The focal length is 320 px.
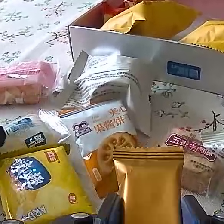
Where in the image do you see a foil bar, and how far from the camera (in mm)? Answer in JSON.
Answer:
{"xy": [153, 209], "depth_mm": 127}

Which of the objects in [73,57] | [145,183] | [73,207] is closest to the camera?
[145,183]

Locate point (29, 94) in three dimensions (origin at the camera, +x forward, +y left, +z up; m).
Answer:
(0.297, 0.078, 0.017)

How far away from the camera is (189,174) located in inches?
7.79

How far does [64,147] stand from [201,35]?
0.158 meters

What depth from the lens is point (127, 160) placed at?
15.3 centimetres

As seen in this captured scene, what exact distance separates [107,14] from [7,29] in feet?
0.591

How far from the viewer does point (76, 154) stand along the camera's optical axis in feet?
0.737

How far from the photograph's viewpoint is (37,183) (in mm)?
192

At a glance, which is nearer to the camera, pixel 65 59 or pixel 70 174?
pixel 70 174

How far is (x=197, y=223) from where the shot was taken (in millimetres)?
95

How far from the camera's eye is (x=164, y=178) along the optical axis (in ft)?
0.463

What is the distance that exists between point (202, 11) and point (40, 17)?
0.802 ft

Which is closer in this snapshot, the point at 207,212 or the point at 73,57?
the point at 207,212

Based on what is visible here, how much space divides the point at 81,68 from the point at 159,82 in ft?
0.250

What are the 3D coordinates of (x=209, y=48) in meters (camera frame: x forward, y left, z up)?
(0.263, -0.083, 0.055)

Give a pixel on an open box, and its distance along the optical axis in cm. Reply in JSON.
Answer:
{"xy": [196, 75], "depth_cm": 28.5}

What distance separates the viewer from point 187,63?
11.05 inches

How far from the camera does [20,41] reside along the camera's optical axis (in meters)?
0.417
